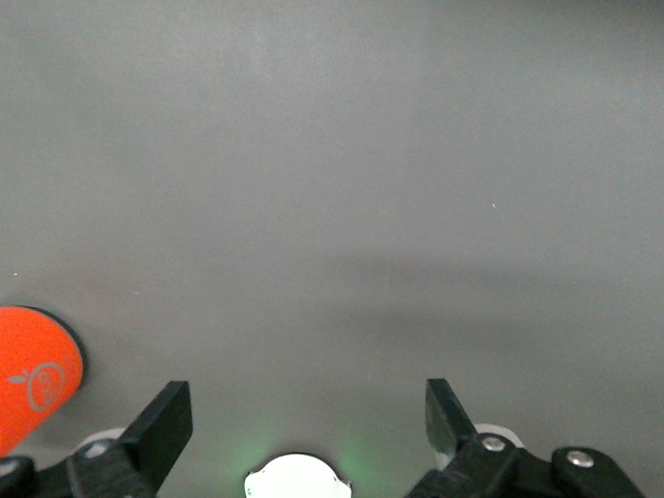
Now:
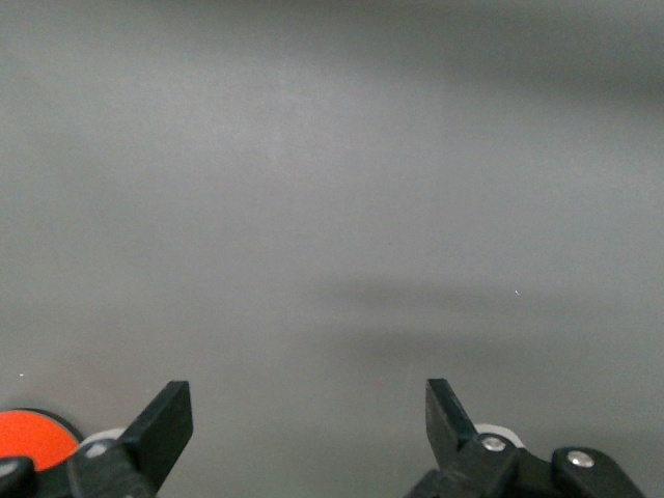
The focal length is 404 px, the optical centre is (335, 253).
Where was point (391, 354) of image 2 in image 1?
[370, 263]
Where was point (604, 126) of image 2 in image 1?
[595, 32]
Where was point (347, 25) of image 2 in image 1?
out of view
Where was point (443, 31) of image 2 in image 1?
out of view
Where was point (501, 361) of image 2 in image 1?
[476, 273]
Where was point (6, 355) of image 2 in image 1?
[1, 255]
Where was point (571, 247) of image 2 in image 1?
[551, 161]
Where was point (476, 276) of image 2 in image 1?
[456, 188]
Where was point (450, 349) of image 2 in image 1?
[427, 259]
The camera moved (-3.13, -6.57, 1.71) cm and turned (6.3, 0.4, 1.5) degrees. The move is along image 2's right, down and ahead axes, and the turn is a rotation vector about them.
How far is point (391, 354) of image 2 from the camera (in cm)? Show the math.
In image 1: (370, 263)
Lens distortion: small
Corrected for the turn = (370, 263) rotated by (-6.3, -0.4, -1.5) degrees = (368, 307)
Parallax in y = 307 − 354 = -47 px
Pixels from centre = 307 − 253 = 54 px
Depth = (focal length × move down − pixels from centre × move ahead) / parallax = (404 × (-6.57) − 54 × 1.71) / (-47) = (-2654.28 − 92.34) / (-47) = -2746.62 / (-47) = 58.4 cm
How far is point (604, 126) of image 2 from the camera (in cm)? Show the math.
In image 1: (595, 32)
Lens distortion: small
Corrected for the turn = (595, 32) rotated by (-6.3, -0.4, -1.5) degrees = (573, 81)
Parallax in y = 81 − 126 = -45 px
Pixels from centre = 81 − 253 = -172 px
Depth = (focal length × move down − pixels from centre × move ahead) / parallax = (404 × (-6.57) − (-172) × 1.71) / (-45) = (-2654.28 − (-294.12)) / (-45) = -2360.16 / (-45) = 52.4 cm
